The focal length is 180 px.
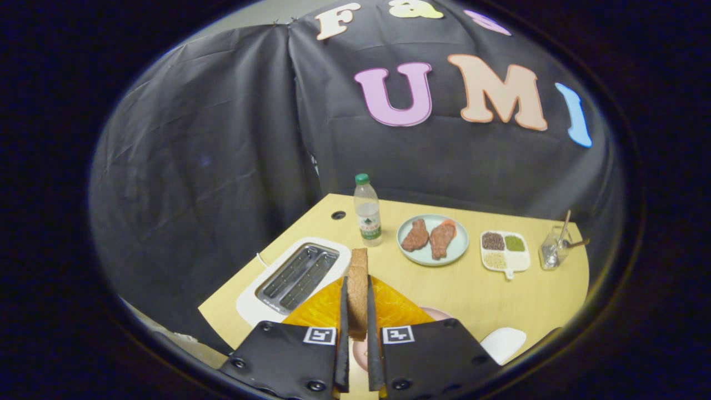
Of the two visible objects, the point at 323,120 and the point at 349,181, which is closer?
the point at 323,120

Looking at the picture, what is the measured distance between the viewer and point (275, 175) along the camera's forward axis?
0.776 meters

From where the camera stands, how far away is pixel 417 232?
1.633 ft

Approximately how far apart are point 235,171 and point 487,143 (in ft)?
3.194

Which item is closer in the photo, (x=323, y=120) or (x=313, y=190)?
(x=323, y=120)

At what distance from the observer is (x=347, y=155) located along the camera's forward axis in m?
0.786

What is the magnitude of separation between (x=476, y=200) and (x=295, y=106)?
93.6 centimetres

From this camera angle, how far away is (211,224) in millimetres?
583

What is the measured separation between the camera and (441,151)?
587mm

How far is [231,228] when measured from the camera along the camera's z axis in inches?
25.94

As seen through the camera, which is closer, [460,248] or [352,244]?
[460,248]

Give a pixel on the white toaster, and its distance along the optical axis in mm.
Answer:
(294,275), 265 mm

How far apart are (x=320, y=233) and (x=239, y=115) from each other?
672 mm

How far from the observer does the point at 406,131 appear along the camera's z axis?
60.9 centimetres

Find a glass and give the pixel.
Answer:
[552,248]

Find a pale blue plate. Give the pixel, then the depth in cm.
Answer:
(421, 256), 43.7 cm

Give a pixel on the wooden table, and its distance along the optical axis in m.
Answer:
(472, 289), 0.320 m

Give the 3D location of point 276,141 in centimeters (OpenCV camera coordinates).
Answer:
(-37.7, -34.0, 71.9)

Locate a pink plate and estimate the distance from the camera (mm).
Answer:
(439,313), 253 mm

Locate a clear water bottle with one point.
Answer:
(367, 211)

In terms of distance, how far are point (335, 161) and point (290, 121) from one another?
314mm

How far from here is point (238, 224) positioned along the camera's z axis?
681mm

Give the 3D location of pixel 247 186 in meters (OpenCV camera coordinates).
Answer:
(-0.487, -0.100, 0.679)
